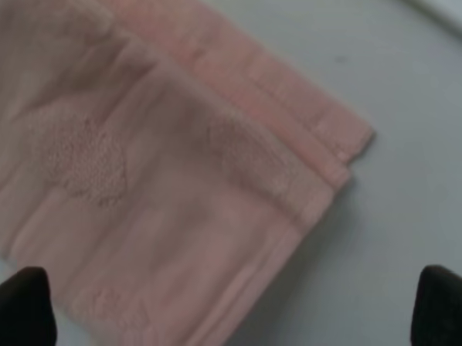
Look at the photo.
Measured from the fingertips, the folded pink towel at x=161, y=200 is 6.9 cm away.
